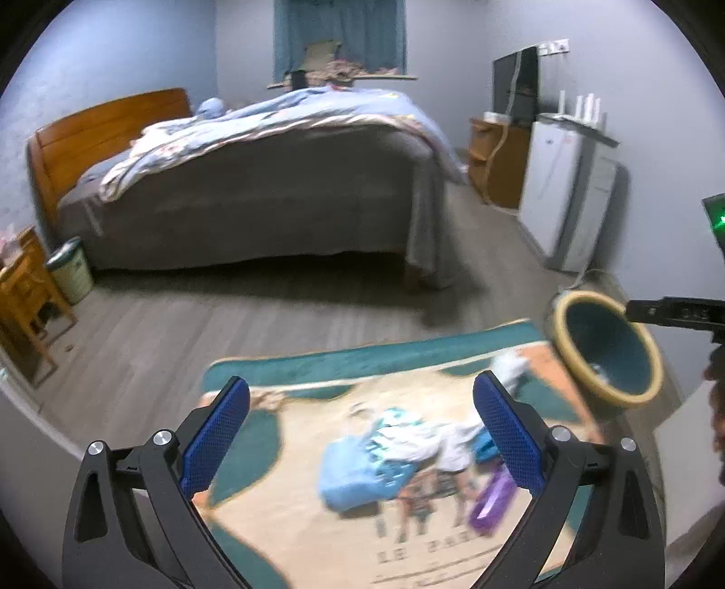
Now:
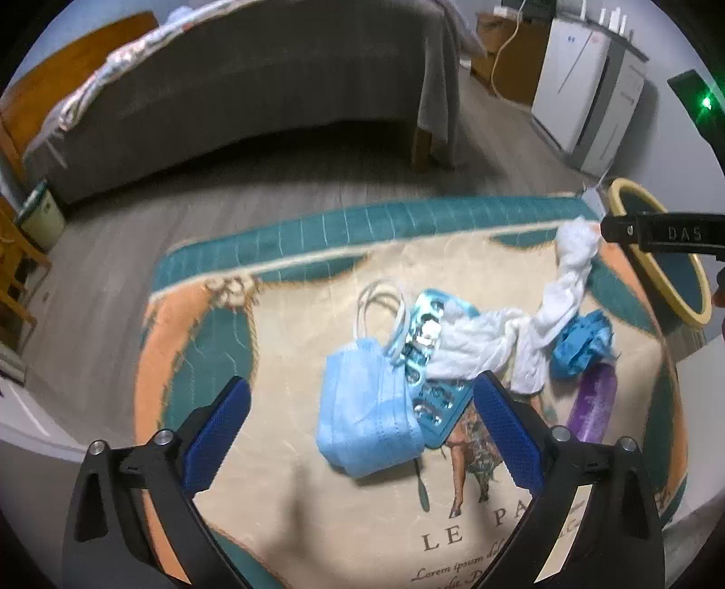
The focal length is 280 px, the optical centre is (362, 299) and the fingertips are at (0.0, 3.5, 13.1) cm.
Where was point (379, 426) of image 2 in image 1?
[355, 480]
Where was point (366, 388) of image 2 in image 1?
[348, 461]
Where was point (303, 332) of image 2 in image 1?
[313, 430]
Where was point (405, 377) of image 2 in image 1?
[370, 458]
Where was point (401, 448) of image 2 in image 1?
[369, 494]
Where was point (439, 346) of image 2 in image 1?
[393, 442]
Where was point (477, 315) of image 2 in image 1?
[420, 423]
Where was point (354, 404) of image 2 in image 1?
[341, 468]
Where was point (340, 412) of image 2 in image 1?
[332, 473]
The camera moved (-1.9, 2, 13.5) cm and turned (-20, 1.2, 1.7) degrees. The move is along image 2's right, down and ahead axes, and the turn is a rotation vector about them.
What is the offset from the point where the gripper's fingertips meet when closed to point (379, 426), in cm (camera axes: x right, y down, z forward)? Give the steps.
In image 1: (355, 480)
Lens distortion: too large to triangulate
Estimated depth ≈ 13.2 cm
Right of the camera ≈ 0.8 cm
Down from the camera ≈ 6.5 cm
From the fingertips = (right, down, depth) - fingertips = (0.8, 6.5, 13.2) - (0.0, 3.5, 13.1) = (0.8, 3.0, 0.1) cm
Is that point where the fingertips would close? no
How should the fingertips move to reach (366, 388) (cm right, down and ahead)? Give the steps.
In image 1: (348, 461)
Lens distortion: too large to triangulate
Estimated depth ≈ 15.5 cm
Right of the camera ≈ 0.2 cm
Down from the camera ≈ 5.1 cm
From the fingertips = (right, down, depth) - fingertips = (0.2, 5.1, 15.5) - (0.0, 3.5, 13.1) = (0.2, 1.6, 2.4) cm
Is that point where the fingertips would close? no
